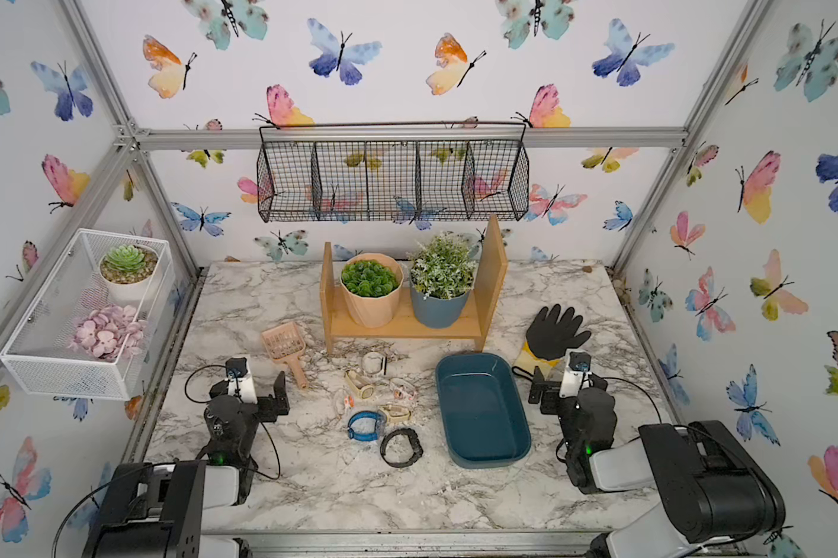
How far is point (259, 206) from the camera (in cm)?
90.8
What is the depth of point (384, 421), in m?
0.930
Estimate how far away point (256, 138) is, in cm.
92.8
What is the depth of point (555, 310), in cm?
113.1
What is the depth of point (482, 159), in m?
0.972
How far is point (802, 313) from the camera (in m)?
0.707
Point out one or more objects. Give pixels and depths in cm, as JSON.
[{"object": "beige watch", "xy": [368, 391], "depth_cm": 97.4}, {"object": "pink pot green plant", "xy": [371, 283], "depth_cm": 93.2}, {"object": "white pot succulent", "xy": [127, 270], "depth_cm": 72.6}, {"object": "teal plastic storage box", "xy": [485, 419], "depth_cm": 93.7}, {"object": "pink artificial flowers", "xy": [112, 332], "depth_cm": 63.5}, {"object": "blue pot white-green plant", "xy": [443, 267], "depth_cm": 90.2}]
